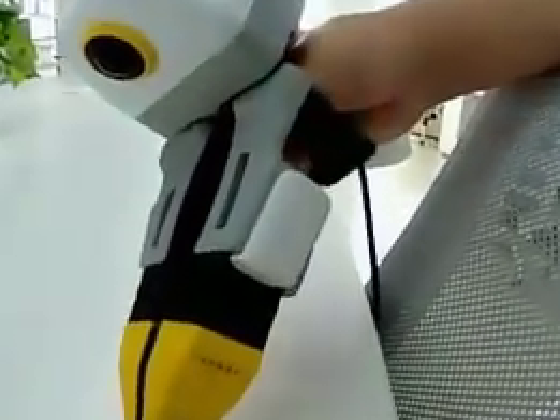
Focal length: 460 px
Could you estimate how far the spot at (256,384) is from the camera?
Around 0.190 meters.
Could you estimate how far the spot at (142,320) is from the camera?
Around 0.151 meters.
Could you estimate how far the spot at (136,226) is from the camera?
Around 0.335 meters.
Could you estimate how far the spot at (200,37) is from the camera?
Around 0.137 meters.
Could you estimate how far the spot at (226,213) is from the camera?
Around 0.136 meters.
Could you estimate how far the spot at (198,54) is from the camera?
Around 0.142 meters.
